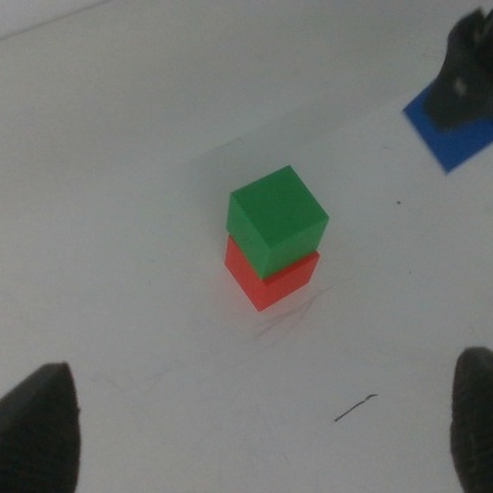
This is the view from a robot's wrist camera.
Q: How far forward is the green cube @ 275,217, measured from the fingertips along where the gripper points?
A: 11.4 inches
